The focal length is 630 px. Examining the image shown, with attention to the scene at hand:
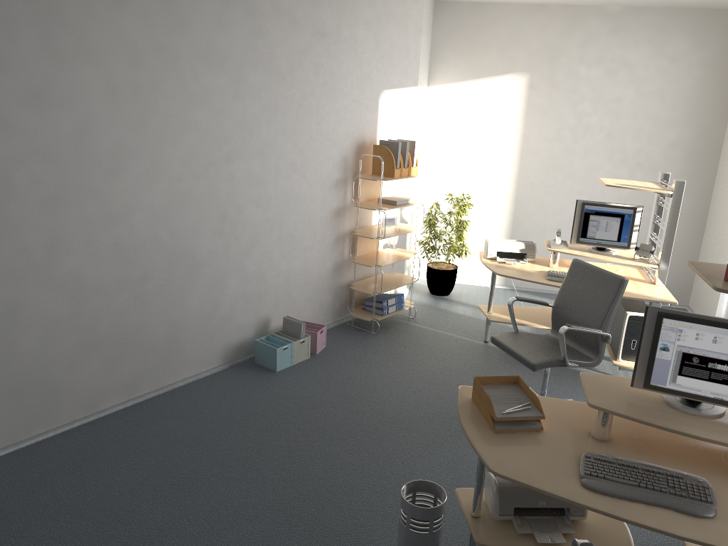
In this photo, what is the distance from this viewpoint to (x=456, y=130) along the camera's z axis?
268 inches

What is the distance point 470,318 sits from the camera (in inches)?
242

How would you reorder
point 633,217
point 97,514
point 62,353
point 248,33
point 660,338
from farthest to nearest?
1. point 633,217
2. point 248,33
3. point 62,353
4. point 97,514
5. point 660,338

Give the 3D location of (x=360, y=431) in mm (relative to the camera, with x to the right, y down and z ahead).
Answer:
(-21, 1020, 4045)

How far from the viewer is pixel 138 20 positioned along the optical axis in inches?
145

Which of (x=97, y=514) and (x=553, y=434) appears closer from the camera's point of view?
(x=553, y=434)

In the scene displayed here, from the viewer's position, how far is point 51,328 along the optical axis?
3695 millimetres

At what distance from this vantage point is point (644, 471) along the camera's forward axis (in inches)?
96.5

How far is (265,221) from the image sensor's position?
484 cm

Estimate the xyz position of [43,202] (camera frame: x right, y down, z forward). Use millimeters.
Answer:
(-1779, -388, 3495)

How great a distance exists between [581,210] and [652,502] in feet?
10.9

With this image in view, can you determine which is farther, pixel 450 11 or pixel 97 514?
pixel 450 11

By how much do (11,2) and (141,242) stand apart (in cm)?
149

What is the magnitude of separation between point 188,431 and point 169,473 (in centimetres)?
44

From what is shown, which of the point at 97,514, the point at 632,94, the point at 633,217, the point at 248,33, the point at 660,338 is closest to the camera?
the point at 660,338

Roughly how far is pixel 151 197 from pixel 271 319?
152 centimetres

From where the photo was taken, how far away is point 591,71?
637 cm

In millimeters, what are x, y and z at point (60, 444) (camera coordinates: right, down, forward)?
(-1796, 1017, 3734)

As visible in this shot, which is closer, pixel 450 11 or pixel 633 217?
pixel 633 217

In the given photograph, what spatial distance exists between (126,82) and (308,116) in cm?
157

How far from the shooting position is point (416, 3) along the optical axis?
569 centimetres

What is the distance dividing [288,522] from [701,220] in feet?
17.8

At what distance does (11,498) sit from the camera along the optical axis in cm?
325
